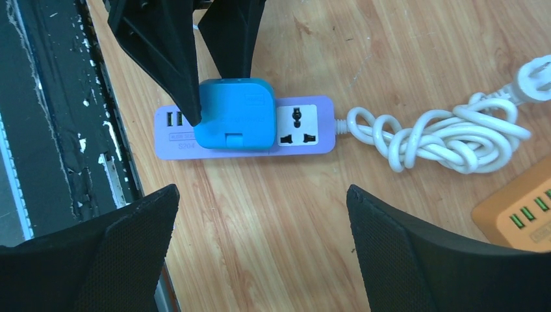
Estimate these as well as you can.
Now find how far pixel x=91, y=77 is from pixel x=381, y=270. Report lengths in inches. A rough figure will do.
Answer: Approximately 13 in.
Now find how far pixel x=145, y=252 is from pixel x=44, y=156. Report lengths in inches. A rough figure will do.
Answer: Approximately 10 in.
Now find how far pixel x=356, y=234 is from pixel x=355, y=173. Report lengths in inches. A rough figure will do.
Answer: Approximately 5 in.
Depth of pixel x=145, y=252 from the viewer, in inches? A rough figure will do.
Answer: 4 in or so.
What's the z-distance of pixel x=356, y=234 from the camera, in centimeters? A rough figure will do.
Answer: 13 cm.
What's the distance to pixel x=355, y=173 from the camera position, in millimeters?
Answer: About 258 mm from the camera.
